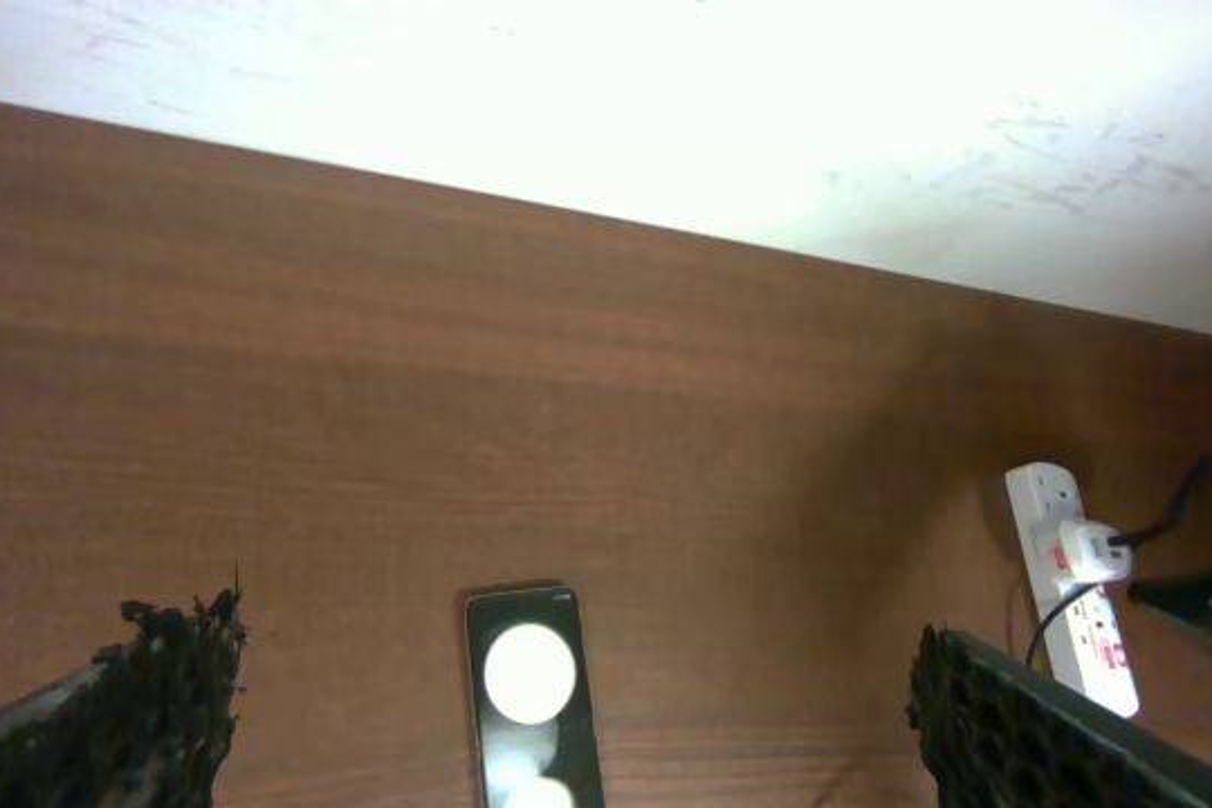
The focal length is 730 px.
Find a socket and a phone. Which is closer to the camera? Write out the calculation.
Socket: at (1085, 638), depth: about 58.3 cm
Phone: at (539, 773), depth: about 41.8 cm
Compare the depths: 41.8 < 58.3
Closer to the camera: phone
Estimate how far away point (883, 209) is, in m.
0.603
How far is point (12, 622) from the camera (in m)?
0.359
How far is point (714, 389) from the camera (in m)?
0.570
